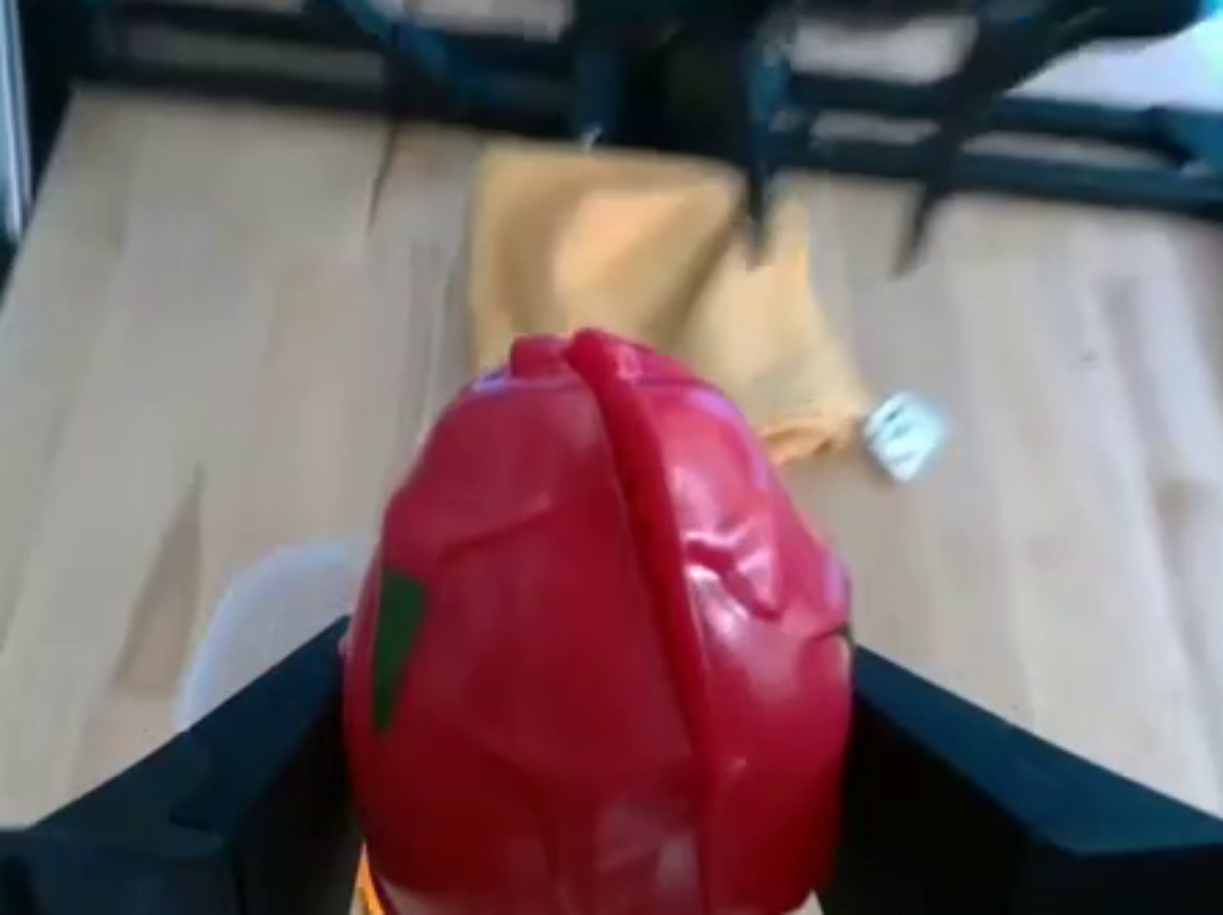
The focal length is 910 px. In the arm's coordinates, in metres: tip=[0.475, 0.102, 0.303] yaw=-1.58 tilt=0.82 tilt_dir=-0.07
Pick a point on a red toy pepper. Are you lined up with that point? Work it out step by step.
Red toy pepper: at (597, 661)
Where the gripper would land if lowered vertically: (584, 655)
Error right in the picture ≈ -0.005 m
Error up in the picture ≈ -0.011 m
Picture right, in the arm's axes = (cos(yaw), sin(yaw)) = (cos(-1.58), sin(-1.58)) = (-0.009, -1.000)
Picture up, in the arm's axes = (-sin(yaw), cos(yaw)) = (1.000, -0.009)
Move = error right * picture right + error up * picture up = -0.005 * (-0.009, -1.000) + (-0.011) * (1.000, -0.009) = (-0.011, 0.005) m
Target = tip + move = (0.475, 0.102) + (-0.011, 0.005) = (0.464, 0.107) m
Distance to move = sqrt((-0.011)^2 + 0.005^2) = 0.012 m
Lined up (within 0.02 m)? 0.012 < 0.02, so yes
